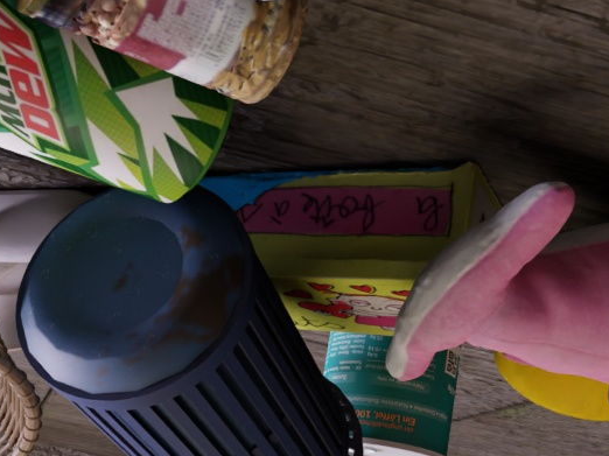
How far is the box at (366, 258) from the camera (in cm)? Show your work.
Edge pixels: (201, 186), (484, 174)
Real size: about 18.2 cm
Size in pixels = sqrt((484 - 201)^2 + (186 - 174)^2) = 283 px
Focal length: about 1070 px
Distance from the camera = focal length * real size / size in pixels = 1070 * 18.2 / 283 = 68.8 cm
